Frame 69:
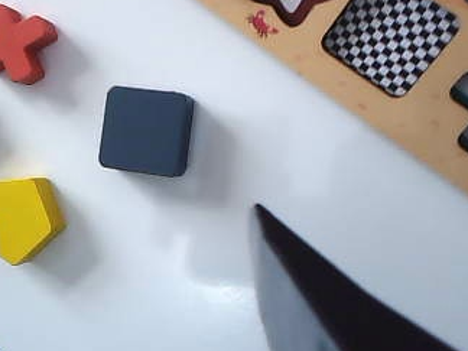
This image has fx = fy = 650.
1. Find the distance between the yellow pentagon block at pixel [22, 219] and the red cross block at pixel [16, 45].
71 mm
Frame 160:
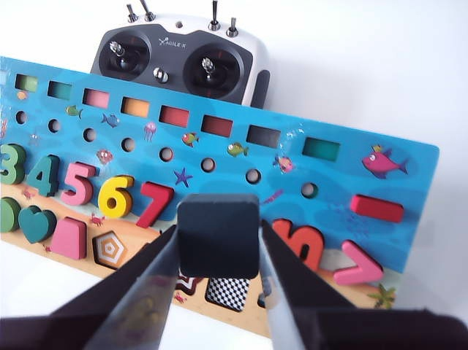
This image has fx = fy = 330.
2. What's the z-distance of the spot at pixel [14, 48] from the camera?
388 mm
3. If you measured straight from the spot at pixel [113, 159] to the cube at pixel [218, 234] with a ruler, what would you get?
217 mm
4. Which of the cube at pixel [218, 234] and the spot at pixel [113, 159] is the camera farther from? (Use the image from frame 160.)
the spot at pixel [113, 159]
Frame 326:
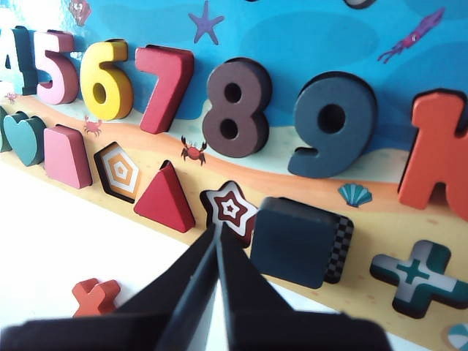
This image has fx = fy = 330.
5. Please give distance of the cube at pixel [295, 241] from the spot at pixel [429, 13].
93 mm
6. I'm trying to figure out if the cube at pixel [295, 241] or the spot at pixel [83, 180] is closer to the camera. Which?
the cube at pixel [295, 241]
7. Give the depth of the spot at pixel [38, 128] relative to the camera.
213 mm
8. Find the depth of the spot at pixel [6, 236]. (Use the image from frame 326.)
261 mm
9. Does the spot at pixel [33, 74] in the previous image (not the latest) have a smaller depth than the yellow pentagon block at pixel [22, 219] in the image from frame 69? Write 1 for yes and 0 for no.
0
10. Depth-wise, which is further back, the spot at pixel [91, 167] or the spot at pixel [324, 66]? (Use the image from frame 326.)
the spot at pixel [91, 167]
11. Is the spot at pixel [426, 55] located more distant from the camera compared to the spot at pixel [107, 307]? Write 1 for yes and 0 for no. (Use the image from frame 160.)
1
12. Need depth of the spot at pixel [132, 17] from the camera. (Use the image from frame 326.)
157 mm
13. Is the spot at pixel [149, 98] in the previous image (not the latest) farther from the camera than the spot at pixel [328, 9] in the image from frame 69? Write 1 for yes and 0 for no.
1
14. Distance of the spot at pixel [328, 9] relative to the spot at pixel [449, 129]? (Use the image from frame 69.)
59 mm
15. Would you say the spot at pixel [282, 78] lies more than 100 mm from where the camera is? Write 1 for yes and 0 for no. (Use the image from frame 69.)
1
